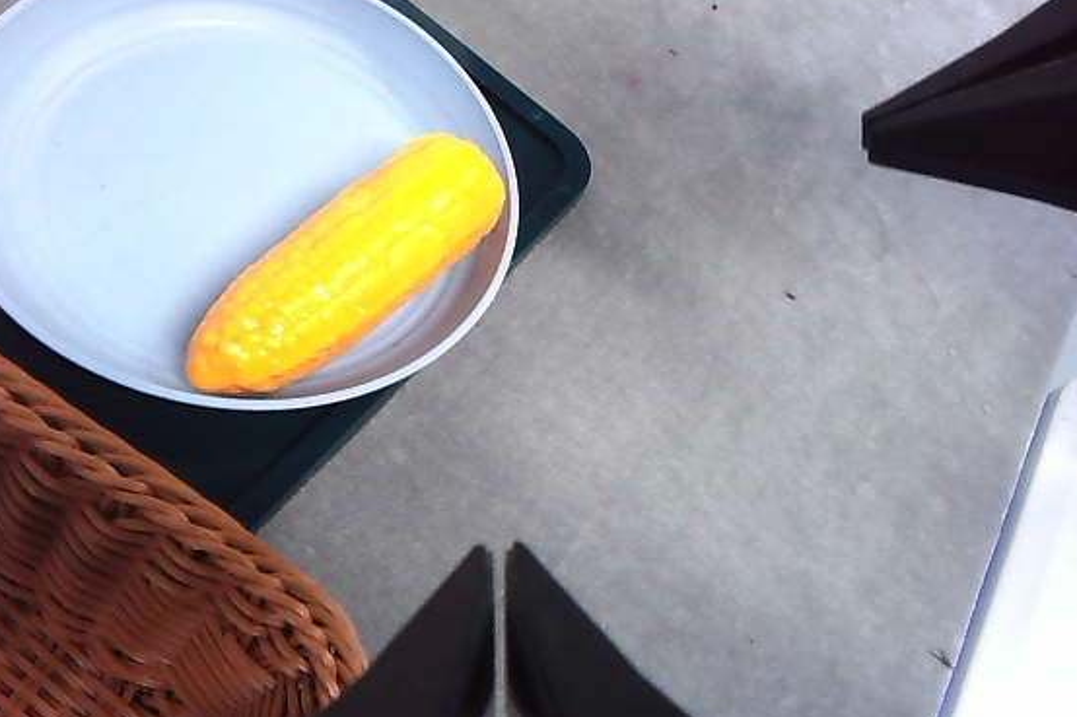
Input: From the image, estimate how long the orange-yellow corn at pixel <350, 263> really is. Use cm. Roughly is fine. Just the number.
Output: 14
Input: Which lies at the greater depth: the orange-yellow corn at pixel <350, 263> or the light-blue plate at pixel <156, 123>?
Output: light-blue plate
Input: Tell me: the flat black tray at pixel <545, 164> or the brown wicker basket at pixel <37, 628>, which is nearer the camera?
Output: brown wicker basket
Input: What's the actual width across the orange-yellow corn at pixel <350, 263>? Use cm. Roughly is fine. Just the number.
Output: 5
